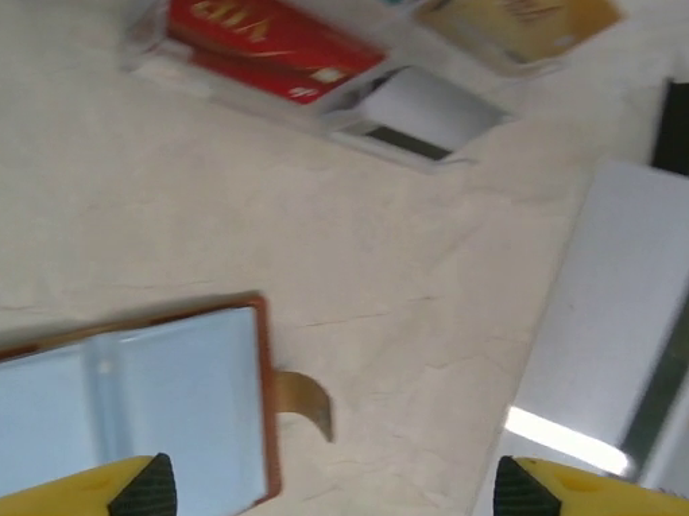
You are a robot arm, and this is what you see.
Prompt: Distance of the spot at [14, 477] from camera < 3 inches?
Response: no

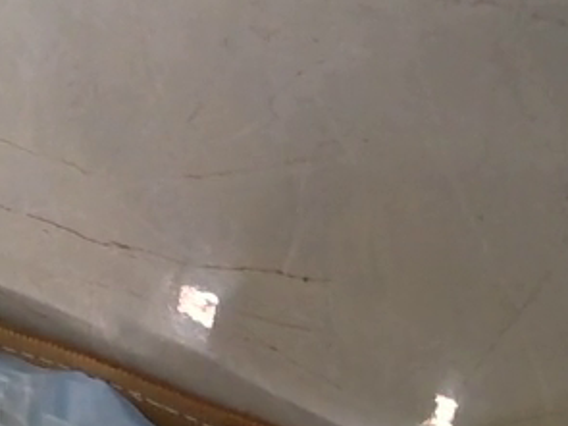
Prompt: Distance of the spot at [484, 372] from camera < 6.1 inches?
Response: yes

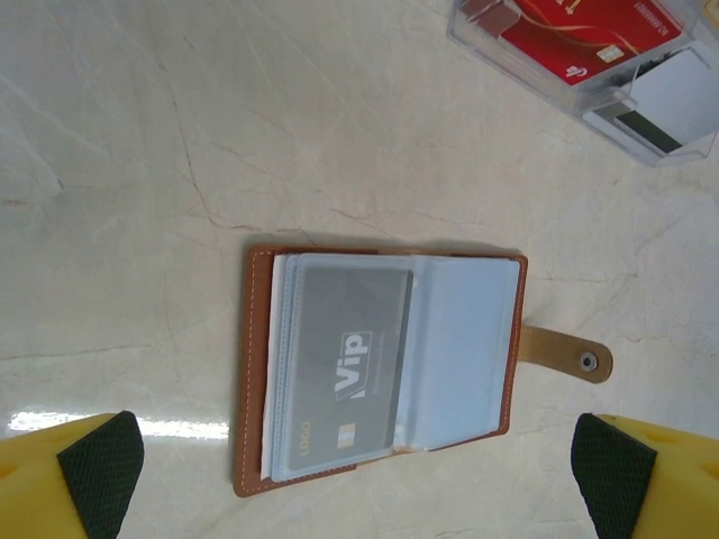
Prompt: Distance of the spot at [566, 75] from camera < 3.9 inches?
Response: no

